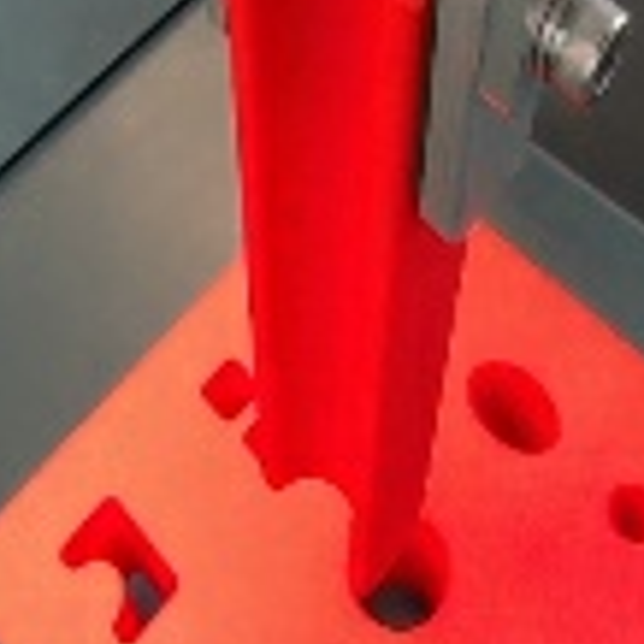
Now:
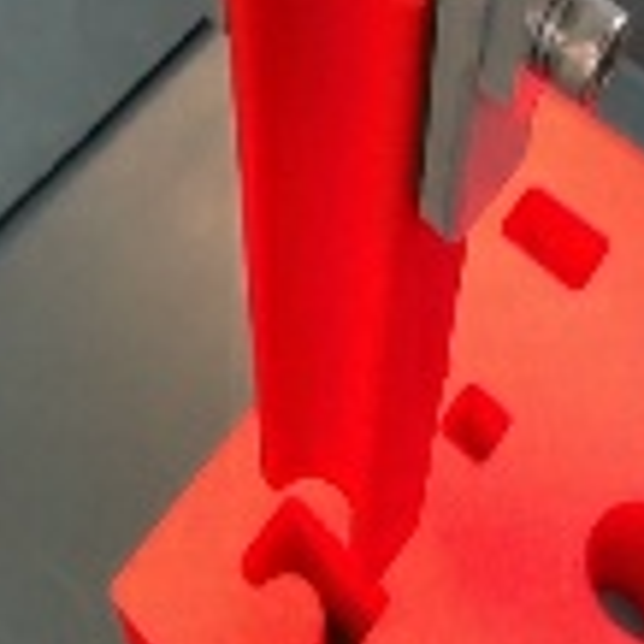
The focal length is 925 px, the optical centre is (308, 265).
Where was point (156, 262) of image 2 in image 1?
[46, 286]
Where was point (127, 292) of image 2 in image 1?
[18, 312]
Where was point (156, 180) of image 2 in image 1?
[54, 212]
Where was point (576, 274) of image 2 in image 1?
hidden
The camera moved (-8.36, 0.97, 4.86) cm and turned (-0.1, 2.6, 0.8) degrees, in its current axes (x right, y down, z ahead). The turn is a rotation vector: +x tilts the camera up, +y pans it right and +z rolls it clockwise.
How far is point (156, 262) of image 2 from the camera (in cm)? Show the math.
Match in image 1: (46, 286)
Lens distortion: small
With the camera's turn undone = (46, 286) rotated by (0.1, -2.6, -0.8) degrees = (0, 289)
Parallax in x = 0 − 156 = -156 px
Pixels from centre = 0 − 308 = -308 px
Depth = (focal length × move right − pixels from centre × move ahead) / parallax = (925 × (-8.36) − (-308) × 4.86) / (-156) = (-7733 − (-1496.88)) / (-156) = -6236.12 / (-156) = 40.0 cm
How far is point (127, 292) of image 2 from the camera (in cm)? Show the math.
Match in image 1: (18, 312)
Lens distortion: small, but non-square pixels can throw off triangulation
Estimated depth ≈ 39.3 cm
